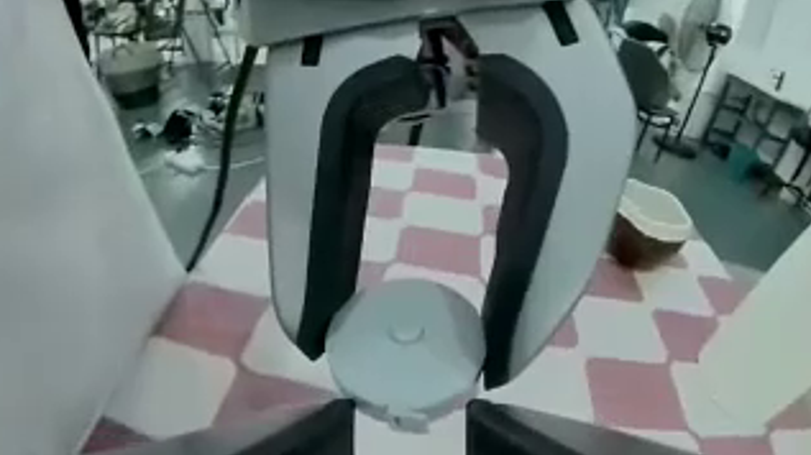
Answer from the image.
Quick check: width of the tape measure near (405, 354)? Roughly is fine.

5cm

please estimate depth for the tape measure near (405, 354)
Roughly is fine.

12cm

